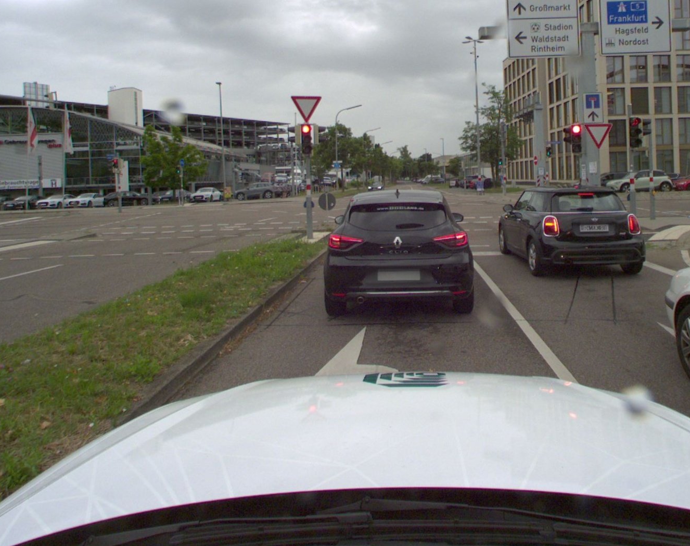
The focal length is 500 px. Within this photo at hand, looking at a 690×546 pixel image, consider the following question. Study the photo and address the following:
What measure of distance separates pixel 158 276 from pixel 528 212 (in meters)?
6.30

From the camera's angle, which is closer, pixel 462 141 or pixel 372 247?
pixel 372 247

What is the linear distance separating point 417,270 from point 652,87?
59.1 m

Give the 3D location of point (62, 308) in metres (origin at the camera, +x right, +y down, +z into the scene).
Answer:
(-3.54, 0.38, 7.00)

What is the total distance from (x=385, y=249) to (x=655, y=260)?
6025 millimetres

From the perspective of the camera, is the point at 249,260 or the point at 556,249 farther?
the point at 249,260

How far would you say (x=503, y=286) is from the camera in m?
7.17

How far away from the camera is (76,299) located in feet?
24.8

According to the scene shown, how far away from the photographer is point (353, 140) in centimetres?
5561

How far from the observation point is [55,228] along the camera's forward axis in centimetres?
2343

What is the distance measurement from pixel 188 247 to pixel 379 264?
9154 mm

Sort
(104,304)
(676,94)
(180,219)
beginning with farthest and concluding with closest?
(676,94) → (180,219) → (104,304)

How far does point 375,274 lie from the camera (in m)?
5.19

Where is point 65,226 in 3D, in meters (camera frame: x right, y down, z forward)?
(-12.55, -2.24, 24.35)

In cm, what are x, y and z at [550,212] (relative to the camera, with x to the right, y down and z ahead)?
(319, -90, 747)

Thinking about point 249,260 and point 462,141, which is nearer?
point 249,260

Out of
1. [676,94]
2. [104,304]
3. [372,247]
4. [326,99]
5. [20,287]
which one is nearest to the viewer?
[372,247]

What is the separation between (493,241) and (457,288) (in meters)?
7.48

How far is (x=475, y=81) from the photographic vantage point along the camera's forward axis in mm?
42808

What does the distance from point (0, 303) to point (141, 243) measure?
785 cm

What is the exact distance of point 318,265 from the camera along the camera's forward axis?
31.2 ft

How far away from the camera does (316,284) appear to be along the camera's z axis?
25.7 ft

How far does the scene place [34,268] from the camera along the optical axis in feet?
36.3
